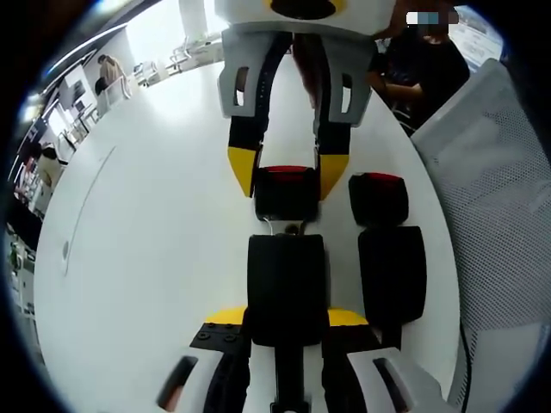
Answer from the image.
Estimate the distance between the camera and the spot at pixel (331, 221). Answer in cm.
14.6 centimeters.
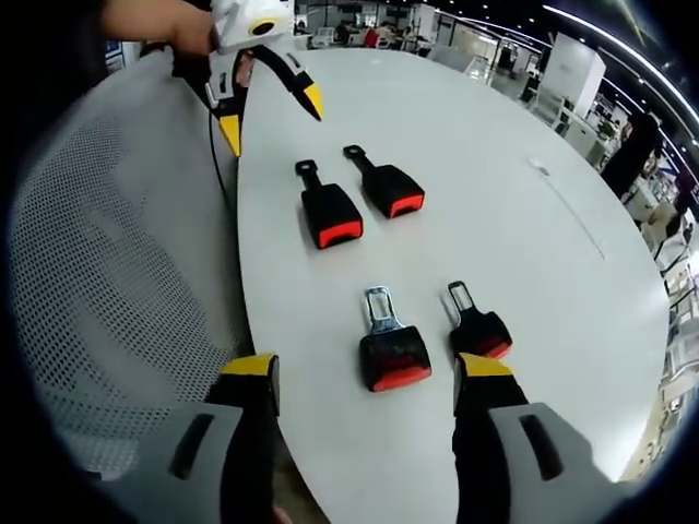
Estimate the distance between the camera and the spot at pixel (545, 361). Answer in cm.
17.6 centimeters.
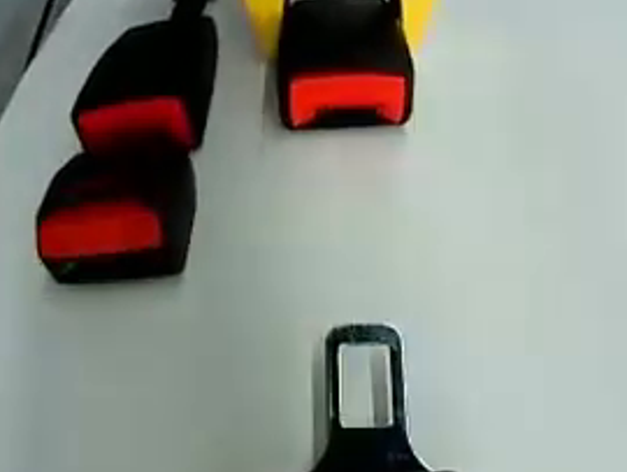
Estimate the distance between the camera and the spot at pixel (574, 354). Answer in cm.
14.0 centimeters.
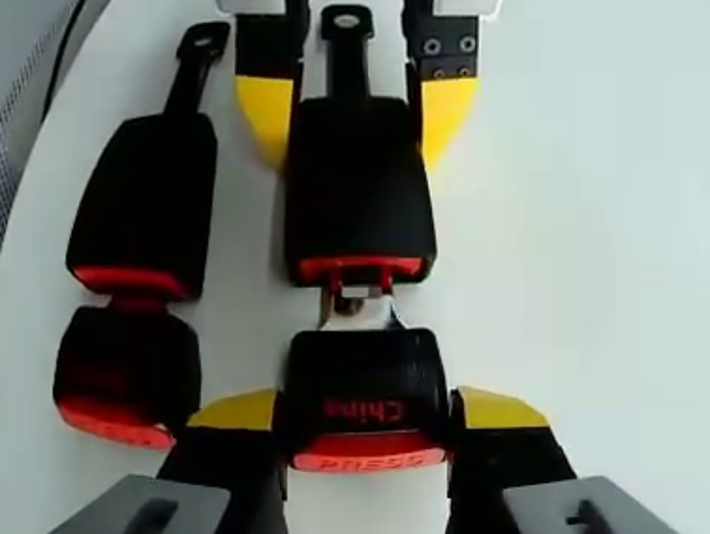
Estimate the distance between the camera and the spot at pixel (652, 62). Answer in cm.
21.3 centimeters.
